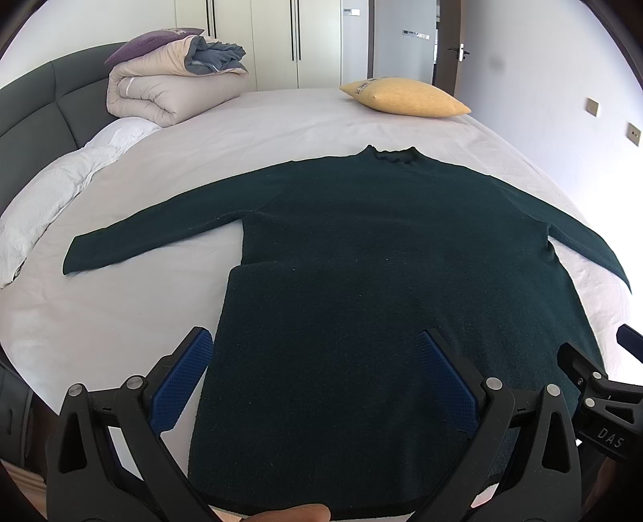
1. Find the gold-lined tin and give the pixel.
I don't see the gold-lined tin anywhere in the frame.
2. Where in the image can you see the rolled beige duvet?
(x=161, y=90)
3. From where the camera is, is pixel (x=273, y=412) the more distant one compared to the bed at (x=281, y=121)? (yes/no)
No
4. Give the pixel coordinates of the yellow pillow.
(x=406, y=98)
